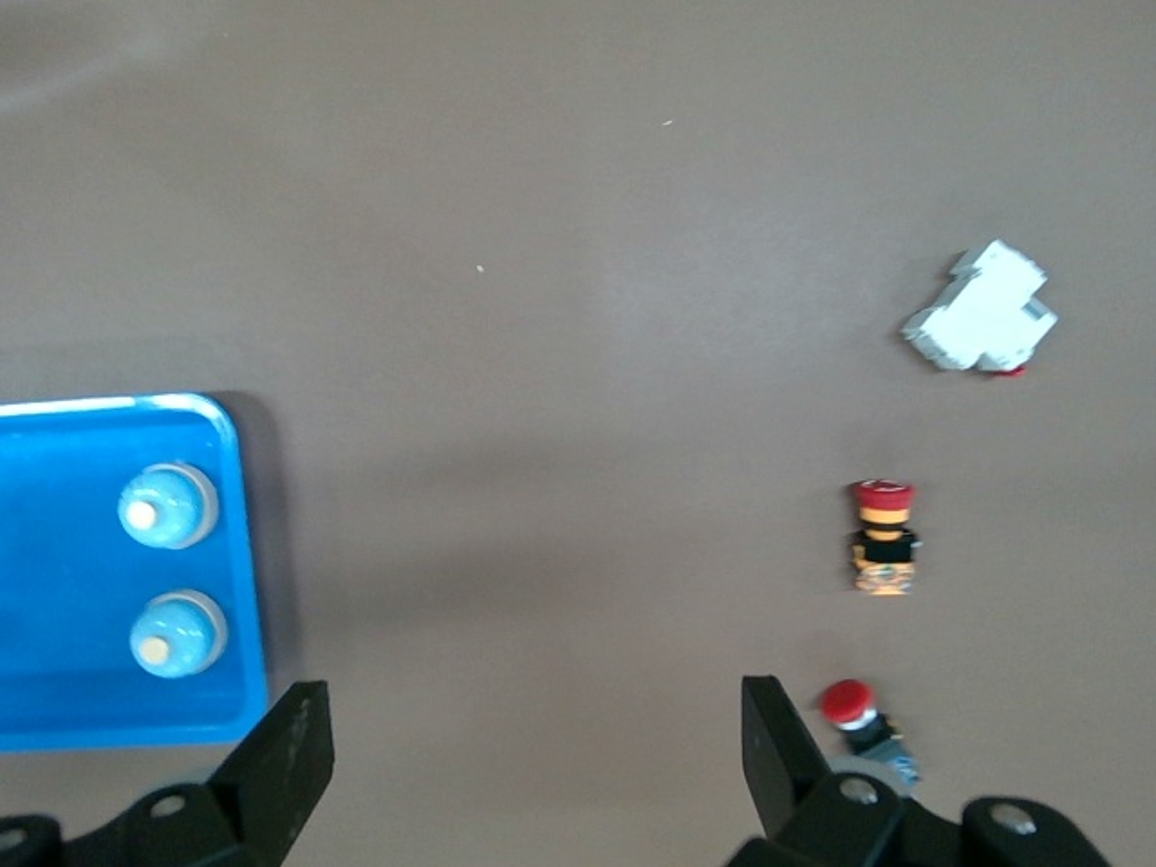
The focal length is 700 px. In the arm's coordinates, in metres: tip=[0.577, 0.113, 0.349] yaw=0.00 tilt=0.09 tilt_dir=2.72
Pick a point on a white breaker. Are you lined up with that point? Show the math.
White breaker: at (979, 313)
Where the gripper would land: (600, 478)
Gap right in the picture ≈ 0.253 m
Gap up in the picture ≈ 0.114 m
Picture right, in the arm's axes = (cos(yaw), sin(yaw)) = (cos(0.00), sin(0.00)) = (1.000, 0.000)
Picture up, in the arm's axes = (-sin(yaw), cos(yaw)) = (0.000, 1.000)
Move = gap right · picture right + gap up · picture up = 0.253 · (1.000, 0.000) + 0.114 · (0.000, 1.000) = (0.253, 0.114) m
New position = tip + move = (0.577, 0.113) + (0.253, 0.114) = (0.830, 0.227) m
Length of the move = √(0.253² + 0.114²) = 0.277 m
Lined up (within 0.02 m)? 0.277 ≥ 0.02, so no
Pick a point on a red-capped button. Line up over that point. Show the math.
Red-capped button: at (860, 707)
Where the gripper would land: (600, 478)
Gap right in the picture ≈ 0.185 m
Gap up in the picture ≈ -0.162 m
Picture right, in the arm's axes = (cos(yaw), sin(yaw)) = (cos(0.00), sin(0.00)) = (1.000, 0.000)
Picture up, in the arm's axes = (-sin(yaw), cos(yaw)) = (0.000, 1.000)
Move = gap right · picture right + gap up · picture up = 0.185 · (1.000, 0.000) + (-0.162) · (0.000, 1.000) = (0.185, -0.162) m
New position = tip + move = (0.577, 0.113) + (0.185, -0.162) = (0.762, -0.049) m
Length of the move = √(0.185² + (-0.162)²) = 0.246 m
Already lined up (within 0.02 m)? 0.246 ≥ 0.02, so no
